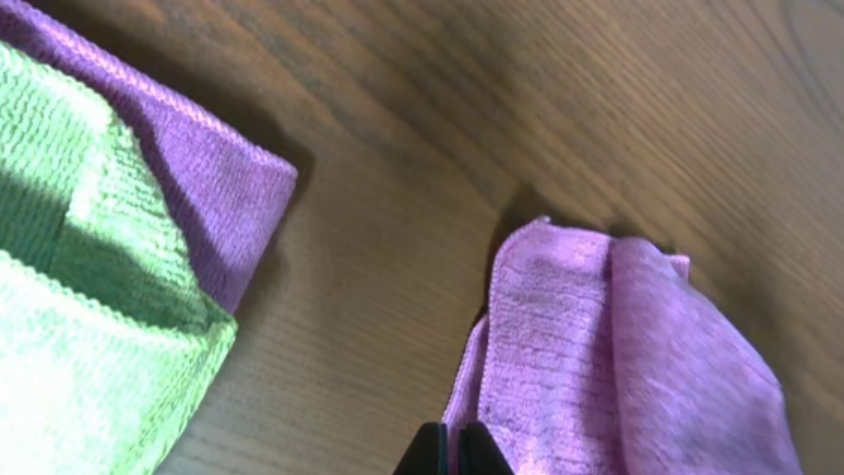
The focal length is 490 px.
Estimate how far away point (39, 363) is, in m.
0.110
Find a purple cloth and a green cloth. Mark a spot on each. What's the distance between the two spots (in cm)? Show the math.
Purple cloth: at (556, 390), depth ≈ 22.5 cm
Green cloth: at (99, 337), depth ≈ 11.2 cm
Offset across the image ≈ 13.7 cm
Depth offset = 22.5 − 11.2 = 11.3 cm
Total distance = √(offset across the image² + depth offset²) = √(13.7² + 11.3²) = 17.8 cm
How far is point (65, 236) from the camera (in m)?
0.126
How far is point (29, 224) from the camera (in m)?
0.119
